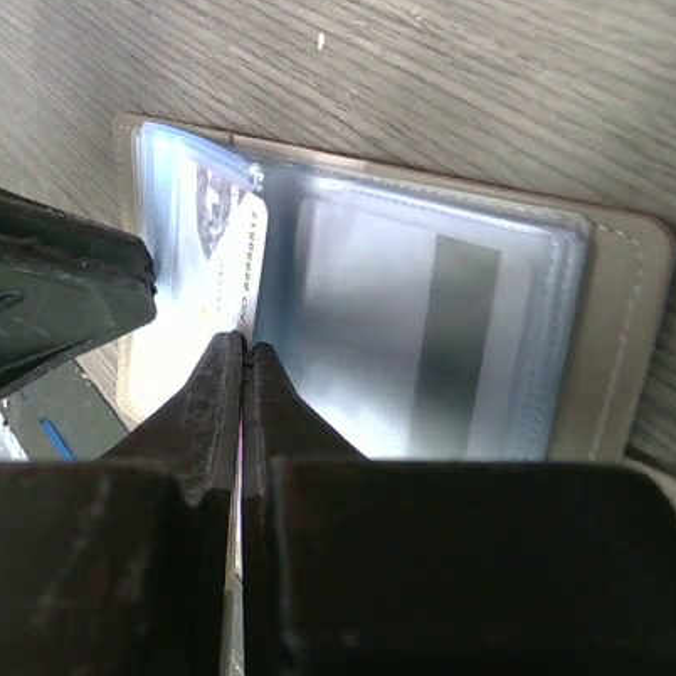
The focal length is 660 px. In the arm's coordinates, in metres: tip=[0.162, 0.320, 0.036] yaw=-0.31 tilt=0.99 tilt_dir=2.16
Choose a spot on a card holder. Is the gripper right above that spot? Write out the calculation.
Card holder: pixel (438, 310)
Where the gripper would land: (302, 329)
Error right in the image ≈ 0.036 m
Error up in the image ≈ 0.016 m
Image right, in the arm's axes = (cos(yaw), sin(yaw)) = (cos(-0.31), sin(-0.31)) = (0.952, -0.305)
Image up, in the arm's axes = (-sin(yaw), cos(yaw)) = (0.305, 0.952)
Move = error right × image right + error up × image up = 0.036 × (0.952, -0.305) + 0.016 × (0.305, 0.952) = (0.039, 0.004) m
Target = tip + move = (0.162, 0.320) + (0.039, 0.004) = (0.201, 0.324) m
Length of the move = √(0.039² + 0.004²) = 0.039 m
Lined up (within 0.02 m)? 0.039 ≥ 0.02, so no
